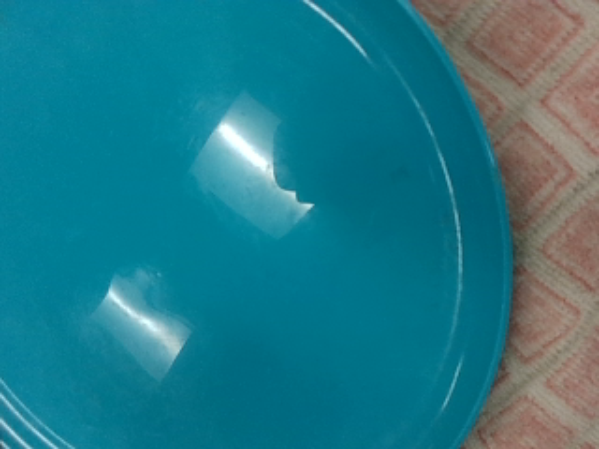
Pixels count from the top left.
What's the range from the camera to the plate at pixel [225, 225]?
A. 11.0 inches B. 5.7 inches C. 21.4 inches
B. 5.7 inches
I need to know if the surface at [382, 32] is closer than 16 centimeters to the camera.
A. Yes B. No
A. Yes
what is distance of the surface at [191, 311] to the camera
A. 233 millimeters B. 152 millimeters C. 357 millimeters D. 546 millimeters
B. 152 millimeters
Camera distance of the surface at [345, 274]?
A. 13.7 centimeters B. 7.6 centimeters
A. 13.7 centimeters
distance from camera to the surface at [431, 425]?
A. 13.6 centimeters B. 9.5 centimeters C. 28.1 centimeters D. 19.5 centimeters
A. 13.6 centimeters
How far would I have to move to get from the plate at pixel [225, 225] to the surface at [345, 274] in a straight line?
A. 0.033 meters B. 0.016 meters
A. 0.033 meters
